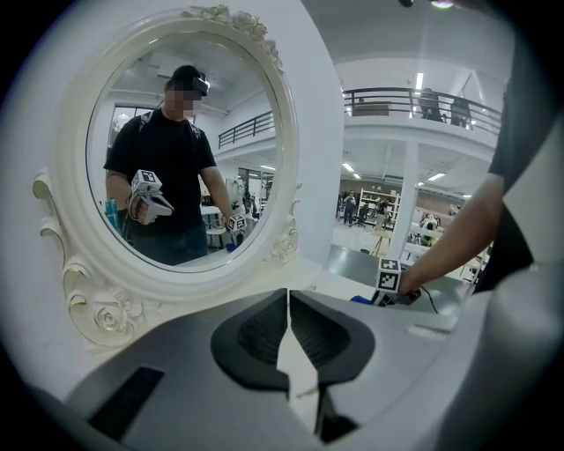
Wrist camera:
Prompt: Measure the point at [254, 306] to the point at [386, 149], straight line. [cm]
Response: ~415.3 centimeters

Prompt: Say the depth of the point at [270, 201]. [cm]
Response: ~43.2 centimeters

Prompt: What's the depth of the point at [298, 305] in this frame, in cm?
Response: ~9.0 centimeters

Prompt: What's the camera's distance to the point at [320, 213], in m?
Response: ~0.754 meters

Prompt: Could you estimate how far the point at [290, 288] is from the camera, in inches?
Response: ~15.7 inches

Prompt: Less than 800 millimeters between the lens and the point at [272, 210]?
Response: yes

